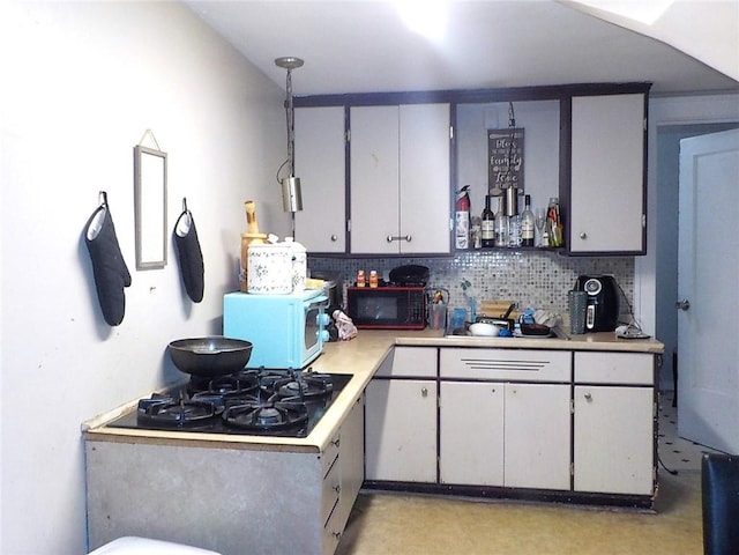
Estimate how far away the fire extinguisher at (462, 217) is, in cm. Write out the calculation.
Edges: (463, 186), (461, 249)
True size: about 36.3 cm
Apparent size = sqrt((463 - 461)^2 + (249 - 186)^2) = 63 px
Focal length: about 600 px
Distance = focal length * true size / apparent size = 600 * 36.3 / 63 = 345.7 cm
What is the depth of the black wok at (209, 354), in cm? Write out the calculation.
Edges: (167, 352), (252, 352)
True size: about 27.6 cm
Apparent size = 252 - 167 = 85 px
Distance = focal length * true size / apparent size = 600 * 27.6 / 85 = 194.8 cm
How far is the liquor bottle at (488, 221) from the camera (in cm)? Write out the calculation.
Edges: (488, 194), (487, 247)
True size: about 31.3 cm
Apparent size = sqrt((488 - 487)^2 + (247 - 194)^2) = 53 px
Distance = focal length * true size / apparent size = 600 * 31.3 / 53 = 354.3 cm
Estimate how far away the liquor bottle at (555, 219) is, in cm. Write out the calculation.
Edges: (550, 198), (556, 247)
True size: about 27.8 cm
Apparent size = sqrt((556 - 550)^2 + (247 - 198)^2) = 49 px
Distance = focal length * true size / apparent size = 600 * 27.8 / 49 = 340.4 cm
